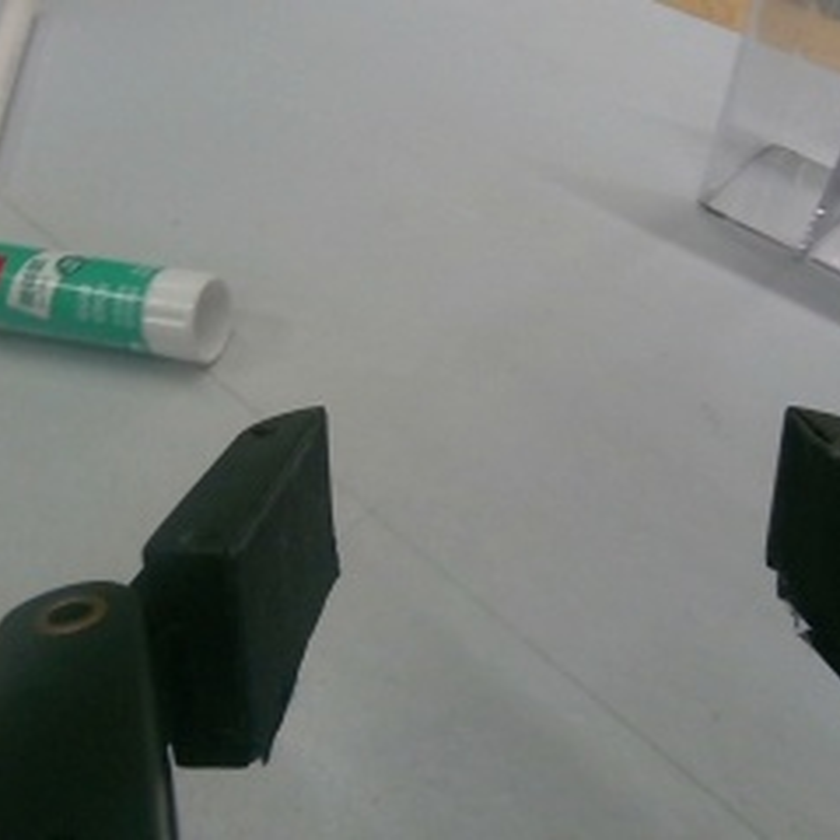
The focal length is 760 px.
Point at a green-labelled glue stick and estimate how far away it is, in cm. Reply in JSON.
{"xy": [54, 299], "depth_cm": 20.6}
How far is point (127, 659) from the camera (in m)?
0.060
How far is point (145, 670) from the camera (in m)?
0.059
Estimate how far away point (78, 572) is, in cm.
17.9
